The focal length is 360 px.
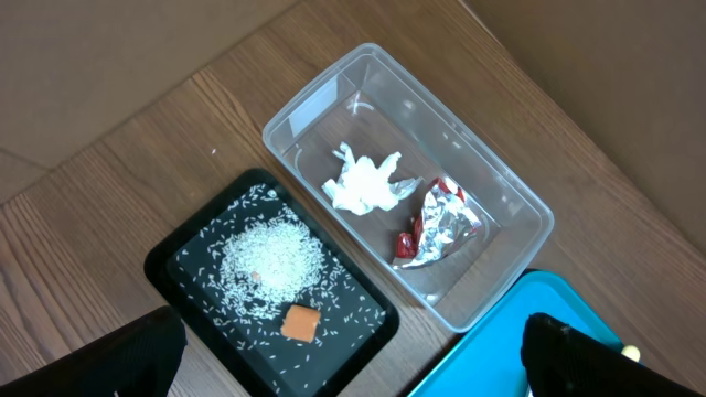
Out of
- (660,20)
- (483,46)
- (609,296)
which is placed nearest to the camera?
(660,20)

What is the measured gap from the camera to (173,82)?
488 mm

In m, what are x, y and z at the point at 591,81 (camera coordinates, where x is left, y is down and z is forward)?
(-0.332, -0.166, 0.496)

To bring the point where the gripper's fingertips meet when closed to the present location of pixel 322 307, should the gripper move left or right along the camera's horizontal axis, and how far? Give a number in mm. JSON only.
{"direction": "left", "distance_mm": 39}

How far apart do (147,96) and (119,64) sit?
76mm

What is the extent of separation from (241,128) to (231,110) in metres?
0.030

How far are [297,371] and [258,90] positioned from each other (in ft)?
1.245

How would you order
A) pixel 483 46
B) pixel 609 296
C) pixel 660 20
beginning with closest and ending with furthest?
1. pixel 660 20
2. pixel 609 296
3. pixel 483 46

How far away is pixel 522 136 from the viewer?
543 mm

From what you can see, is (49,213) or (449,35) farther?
(449,35)

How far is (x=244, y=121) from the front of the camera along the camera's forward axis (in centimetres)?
49.9

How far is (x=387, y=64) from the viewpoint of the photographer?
437 mm

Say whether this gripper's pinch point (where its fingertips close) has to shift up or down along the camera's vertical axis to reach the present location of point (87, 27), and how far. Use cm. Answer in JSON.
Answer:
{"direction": "up", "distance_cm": 19.9}

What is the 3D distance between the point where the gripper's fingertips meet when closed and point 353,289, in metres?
0.382

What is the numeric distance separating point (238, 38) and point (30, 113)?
0.265m

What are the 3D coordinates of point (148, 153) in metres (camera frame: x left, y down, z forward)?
(0.274, -0.061, 0.475)

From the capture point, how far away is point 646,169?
1.703 feet

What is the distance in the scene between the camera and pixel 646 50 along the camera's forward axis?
41.4 cm

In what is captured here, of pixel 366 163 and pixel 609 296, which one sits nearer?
pixel 366 163

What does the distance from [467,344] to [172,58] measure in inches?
20.84

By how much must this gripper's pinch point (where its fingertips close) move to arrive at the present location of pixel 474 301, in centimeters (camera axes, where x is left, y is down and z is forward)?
(-14.5, 8.8, 33.0)

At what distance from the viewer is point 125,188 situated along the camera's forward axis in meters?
0.464

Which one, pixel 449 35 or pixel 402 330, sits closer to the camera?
pixel 402 330

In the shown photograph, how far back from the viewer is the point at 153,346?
0.082 metres

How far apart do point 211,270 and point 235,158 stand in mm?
152

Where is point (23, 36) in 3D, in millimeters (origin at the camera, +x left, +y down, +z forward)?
(286, -141, 308)

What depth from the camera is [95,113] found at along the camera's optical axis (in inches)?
16.98
